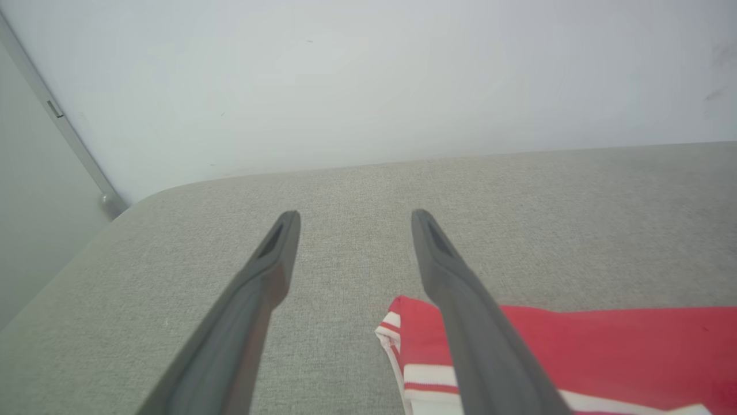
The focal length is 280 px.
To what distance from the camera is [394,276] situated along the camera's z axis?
0.804ft

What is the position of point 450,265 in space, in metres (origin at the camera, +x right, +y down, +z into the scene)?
(0.022, 0.019, 0.079)

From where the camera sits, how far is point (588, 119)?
0.593 m

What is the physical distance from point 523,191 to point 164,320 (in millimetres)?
384

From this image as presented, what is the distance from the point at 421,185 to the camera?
36.8 centimetres

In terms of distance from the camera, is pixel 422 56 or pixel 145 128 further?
pixel 145 128

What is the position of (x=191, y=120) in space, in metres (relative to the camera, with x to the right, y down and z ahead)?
(-0.381, -0.162, 0.588)

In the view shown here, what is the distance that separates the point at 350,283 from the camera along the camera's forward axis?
24.2 cm

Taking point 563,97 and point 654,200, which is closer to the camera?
point 654,200

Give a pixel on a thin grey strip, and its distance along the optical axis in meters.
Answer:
(63,124), 0.574 meters

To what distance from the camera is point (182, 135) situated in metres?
0.608

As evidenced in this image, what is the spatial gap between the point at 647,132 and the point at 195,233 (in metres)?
0.895

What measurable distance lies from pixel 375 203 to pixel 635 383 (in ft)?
0.853

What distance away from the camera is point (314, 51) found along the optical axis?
0.516 metres

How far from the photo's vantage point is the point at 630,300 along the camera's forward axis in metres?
0.208

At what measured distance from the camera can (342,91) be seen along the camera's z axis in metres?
0.557

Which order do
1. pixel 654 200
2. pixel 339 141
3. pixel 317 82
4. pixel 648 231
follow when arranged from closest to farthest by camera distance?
pixel 648 231 < pixel 654 200 < pixel 317 82 < pixel 339 141

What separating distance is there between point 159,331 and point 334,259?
15.4 cm
